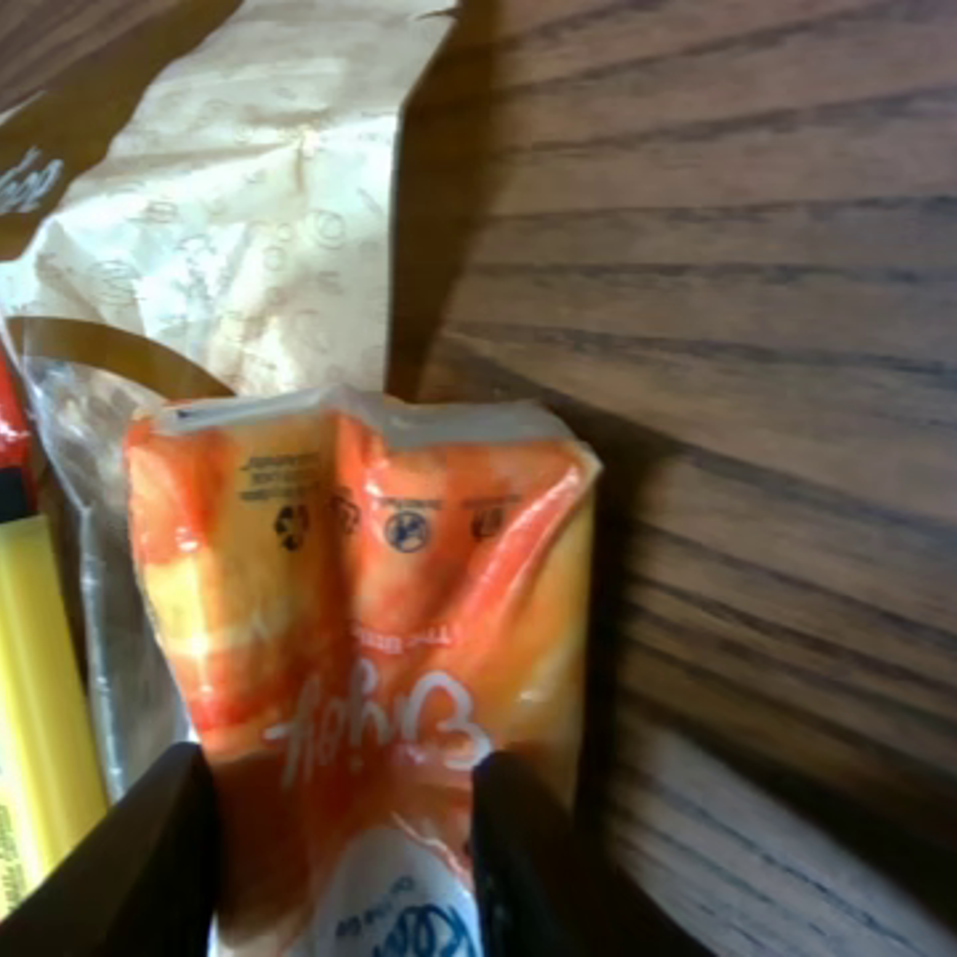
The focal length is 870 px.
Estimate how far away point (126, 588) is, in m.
0.13
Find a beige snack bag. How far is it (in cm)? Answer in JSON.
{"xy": [152, 213], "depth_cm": 10.6}
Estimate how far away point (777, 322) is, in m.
0.09
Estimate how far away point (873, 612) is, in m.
0.08
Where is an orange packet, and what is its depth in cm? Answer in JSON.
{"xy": [365, 527], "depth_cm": 8.8}
